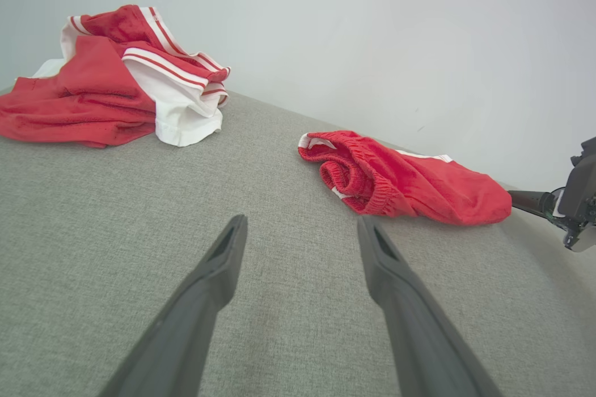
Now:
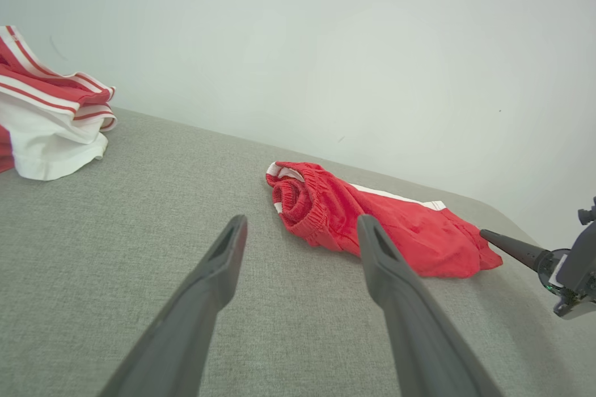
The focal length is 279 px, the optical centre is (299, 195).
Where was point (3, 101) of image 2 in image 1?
[145, 74]
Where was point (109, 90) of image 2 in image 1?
[226, 70]
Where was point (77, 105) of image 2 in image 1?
[206, 81]
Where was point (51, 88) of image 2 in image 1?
[185, 65]
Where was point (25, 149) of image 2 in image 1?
[166, 118]
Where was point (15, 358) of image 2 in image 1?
[168, 291]
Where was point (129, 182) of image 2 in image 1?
[243, 154]
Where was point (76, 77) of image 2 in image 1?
[197, 56]
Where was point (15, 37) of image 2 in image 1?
[155, 17]
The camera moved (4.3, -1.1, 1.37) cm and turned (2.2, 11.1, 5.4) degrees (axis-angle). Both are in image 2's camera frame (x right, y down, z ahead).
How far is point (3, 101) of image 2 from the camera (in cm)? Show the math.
Same point in image 1: (145, 74)
Lens distortion: too large to triangulate
Depth ≈ 21.4 cm
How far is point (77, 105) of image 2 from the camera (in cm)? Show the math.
Same point in image 1: (206, 81)
Lens distortion: too large to triangulate
Depth ≈ 23.7 cm
